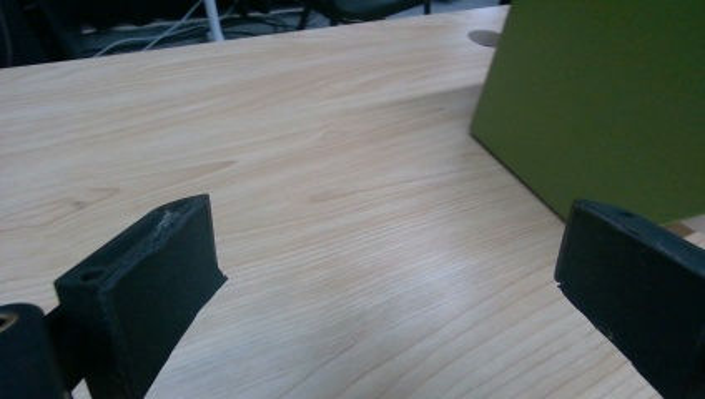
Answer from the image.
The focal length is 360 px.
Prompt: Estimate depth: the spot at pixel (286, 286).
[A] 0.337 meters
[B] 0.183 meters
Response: [B]

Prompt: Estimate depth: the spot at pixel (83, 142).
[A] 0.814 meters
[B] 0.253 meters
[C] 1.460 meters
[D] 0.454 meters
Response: [B]

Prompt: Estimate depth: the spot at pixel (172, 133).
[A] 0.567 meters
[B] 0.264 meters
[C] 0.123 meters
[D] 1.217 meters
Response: [B]

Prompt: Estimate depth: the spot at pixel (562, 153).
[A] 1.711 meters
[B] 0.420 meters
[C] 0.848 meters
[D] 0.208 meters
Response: [D]

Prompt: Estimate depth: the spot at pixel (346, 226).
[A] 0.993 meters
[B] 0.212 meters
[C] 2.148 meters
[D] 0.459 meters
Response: [B]

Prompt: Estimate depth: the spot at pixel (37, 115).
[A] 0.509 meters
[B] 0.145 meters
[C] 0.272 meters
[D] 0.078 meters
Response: [C]

